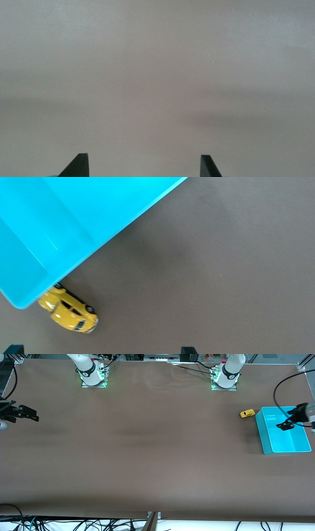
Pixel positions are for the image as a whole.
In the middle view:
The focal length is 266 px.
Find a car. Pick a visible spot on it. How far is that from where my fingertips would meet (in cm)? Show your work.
Where the fingertips would meet: at (103, 352), depth: about 16.4 cm
Car: at (68, 313), depth: about 43.6 cm
Ahead = object depth - fingertip depth = 43.6 - 16.4 = 27.2 cm
Right of the fingertips: about -7.5 cm
Down from the fingertips: about 3.9 cm
Distance = sqrt(ahead^2 + right^2 + down^2) = sqrt(27.2^2 + (-7.5)^2 + 3.9^2) = 28.5 cm
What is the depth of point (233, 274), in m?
0.40
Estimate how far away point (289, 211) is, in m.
0.36
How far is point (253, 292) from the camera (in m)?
0.40
